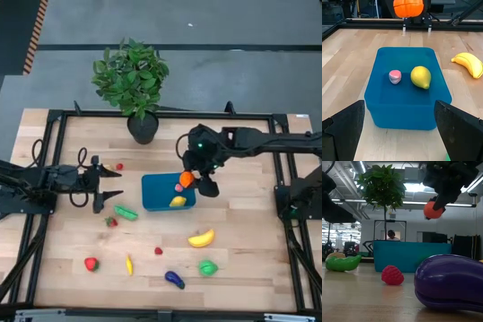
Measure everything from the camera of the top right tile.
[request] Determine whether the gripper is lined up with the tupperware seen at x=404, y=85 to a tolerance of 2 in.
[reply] no
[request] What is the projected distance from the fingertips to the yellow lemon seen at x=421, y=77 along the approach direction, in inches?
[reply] The yellow lemon seen at x=421, y=77: 7.4 in.
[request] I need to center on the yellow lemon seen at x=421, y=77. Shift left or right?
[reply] Right.
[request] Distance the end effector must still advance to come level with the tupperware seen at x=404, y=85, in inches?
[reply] Looks like 8.4 in.
